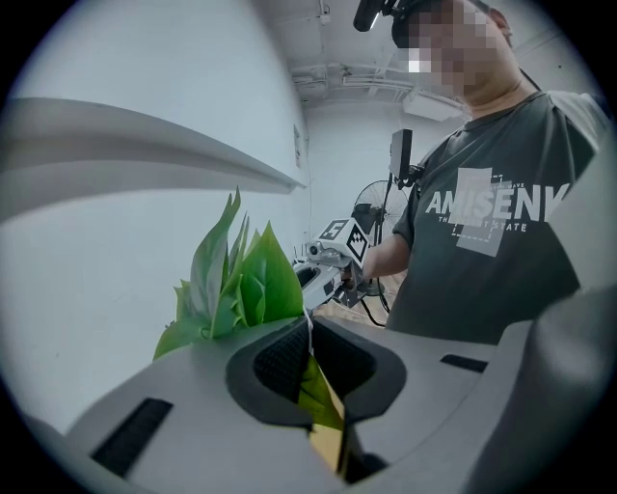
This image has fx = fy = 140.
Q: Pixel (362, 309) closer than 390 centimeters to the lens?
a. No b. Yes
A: b
